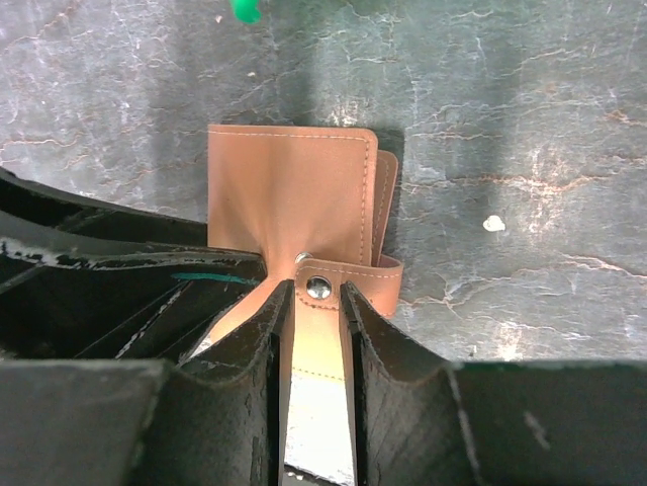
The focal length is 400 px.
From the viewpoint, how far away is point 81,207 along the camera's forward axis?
0.137 metres

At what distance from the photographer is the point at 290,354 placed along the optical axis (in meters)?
0.126

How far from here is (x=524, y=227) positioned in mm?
142

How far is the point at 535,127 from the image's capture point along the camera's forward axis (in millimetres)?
132

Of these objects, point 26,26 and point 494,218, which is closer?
point 494,218

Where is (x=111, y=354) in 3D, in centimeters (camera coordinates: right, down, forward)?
(-6.6, 3.4, 12.3)

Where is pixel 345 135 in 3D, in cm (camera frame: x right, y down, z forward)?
(0.8, -3.8, 13.8)

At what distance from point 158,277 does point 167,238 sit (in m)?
0.038

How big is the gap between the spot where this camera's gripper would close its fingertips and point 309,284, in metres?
0.006

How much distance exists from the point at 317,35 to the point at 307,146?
44mm

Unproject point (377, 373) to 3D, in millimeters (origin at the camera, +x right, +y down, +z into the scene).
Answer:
(10, 23, 69)

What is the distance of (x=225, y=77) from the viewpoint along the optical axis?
0.168 metres

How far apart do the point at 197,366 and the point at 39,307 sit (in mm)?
60

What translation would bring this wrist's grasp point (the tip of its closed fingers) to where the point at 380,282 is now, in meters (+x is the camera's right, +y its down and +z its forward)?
(0.024, -0.003, -0.001)

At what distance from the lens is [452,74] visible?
0.137 metres

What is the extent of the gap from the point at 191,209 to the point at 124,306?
79 millimetres

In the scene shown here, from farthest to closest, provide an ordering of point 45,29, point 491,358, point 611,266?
point 45,29 > point 491,358 > point 611,266

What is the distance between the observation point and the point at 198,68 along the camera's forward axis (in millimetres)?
171

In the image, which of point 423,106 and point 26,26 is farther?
point 26,26

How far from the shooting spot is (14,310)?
0.102m

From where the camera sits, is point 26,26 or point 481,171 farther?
point 26,26

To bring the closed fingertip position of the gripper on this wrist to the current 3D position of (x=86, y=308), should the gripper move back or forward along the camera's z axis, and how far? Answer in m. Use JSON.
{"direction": "back", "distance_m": 0.035}

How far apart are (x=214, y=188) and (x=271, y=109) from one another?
40 mm

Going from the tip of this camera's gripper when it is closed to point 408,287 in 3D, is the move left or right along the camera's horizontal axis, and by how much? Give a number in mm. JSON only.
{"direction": "right", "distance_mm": 38}

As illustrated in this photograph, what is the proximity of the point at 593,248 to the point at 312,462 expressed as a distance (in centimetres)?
16.8

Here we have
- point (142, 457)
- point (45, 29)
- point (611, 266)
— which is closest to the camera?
point (142, 457)

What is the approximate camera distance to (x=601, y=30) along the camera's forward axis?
0.119 metres
